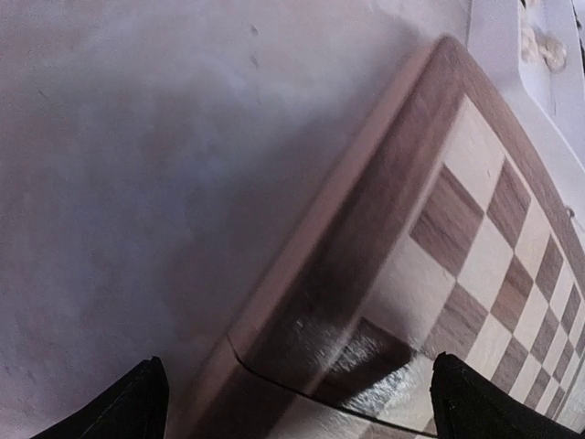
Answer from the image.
**camera to point (339, 104) distance pls**
117mm.

**So how far away from us is point (402, 315) in this picture?**
98mm.

**In this image, is point (115, 424) over 100mm away from the camera? (Y/N)**
N.

**depth of point (388, 302)**
96mm.

**Tell me the distance from the viewpoint to point (162, 122).**
96mm.

**How far does the camera sit from point (396, 254)?**
96mm.

